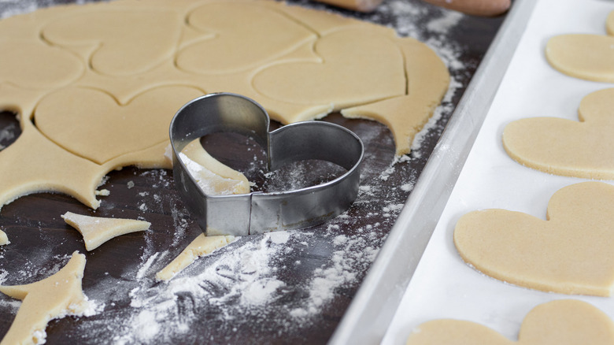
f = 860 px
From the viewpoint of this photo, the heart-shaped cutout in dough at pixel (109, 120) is 15in away.
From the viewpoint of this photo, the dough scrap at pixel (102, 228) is 13in away.
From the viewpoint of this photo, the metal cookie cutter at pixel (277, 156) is 14in away.
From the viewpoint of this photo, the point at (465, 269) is 12in away.
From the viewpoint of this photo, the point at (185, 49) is 17in away.
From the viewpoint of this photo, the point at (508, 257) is 12in away.
